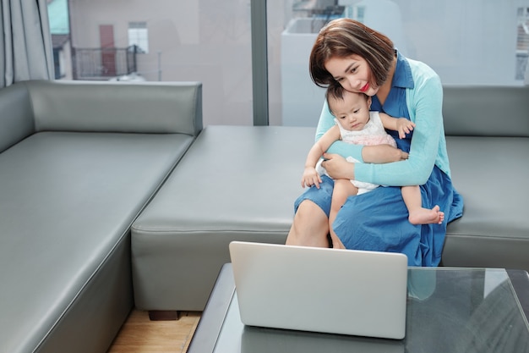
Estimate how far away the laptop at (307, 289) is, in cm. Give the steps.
Opposite edges: (234, 282), (407, 296)
Physical size: about 35.1 cm
Apparent size = sqrt((407 - 234)^2 + (296 - 282)^2) = 174 px
Focal length: about 690 px
Depth = focal length * physical size / apparent size = 690 * 35.1 / 174 = 139.2 cm
